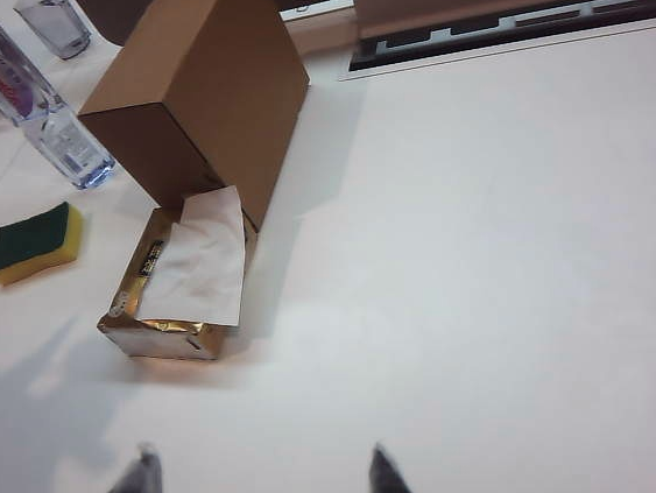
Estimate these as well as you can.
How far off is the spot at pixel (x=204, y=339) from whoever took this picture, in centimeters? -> Estimated at 44 cm.
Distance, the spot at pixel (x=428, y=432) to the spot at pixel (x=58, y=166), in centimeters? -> They're about 54 cm apart.
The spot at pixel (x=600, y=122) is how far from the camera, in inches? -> It's 19 in away.
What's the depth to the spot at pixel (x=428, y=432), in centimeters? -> 38 cm from the camera.
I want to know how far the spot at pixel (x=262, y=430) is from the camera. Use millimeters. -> Maybe 415 mm.
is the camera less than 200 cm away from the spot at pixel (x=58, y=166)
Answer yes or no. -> yes
